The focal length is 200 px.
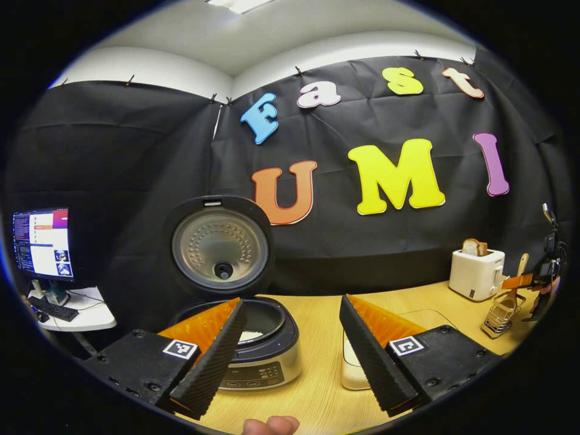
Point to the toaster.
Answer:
[476,275]

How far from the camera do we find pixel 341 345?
352 mm

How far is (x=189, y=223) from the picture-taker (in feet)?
1.071

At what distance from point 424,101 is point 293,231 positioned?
2.927 feet

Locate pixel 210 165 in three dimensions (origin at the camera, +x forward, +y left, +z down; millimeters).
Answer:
(1043, 477, -352)

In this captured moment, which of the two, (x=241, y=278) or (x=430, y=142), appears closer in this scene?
(x=241, y=278)

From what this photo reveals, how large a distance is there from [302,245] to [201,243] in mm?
486

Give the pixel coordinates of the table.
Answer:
(314, 392)

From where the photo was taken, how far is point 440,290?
1.569 ft

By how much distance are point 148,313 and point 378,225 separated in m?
1.145

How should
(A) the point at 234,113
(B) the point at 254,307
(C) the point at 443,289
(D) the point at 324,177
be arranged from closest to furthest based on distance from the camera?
(B) the point at 254,307
(C) the point at 443,289
(D) the point at 324,177
(A) the point at 234,113

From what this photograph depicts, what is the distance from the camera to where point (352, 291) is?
26.90 inches

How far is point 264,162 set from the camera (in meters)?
0.923

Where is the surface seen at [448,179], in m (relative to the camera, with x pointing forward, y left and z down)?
(0.504, -0.571, -0.158)

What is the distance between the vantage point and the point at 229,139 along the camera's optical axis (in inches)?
41.05

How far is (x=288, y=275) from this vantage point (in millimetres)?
790

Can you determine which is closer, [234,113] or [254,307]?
[254,307]

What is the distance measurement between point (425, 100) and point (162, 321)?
1713 millimetres

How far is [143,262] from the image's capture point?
69.0 centimetres
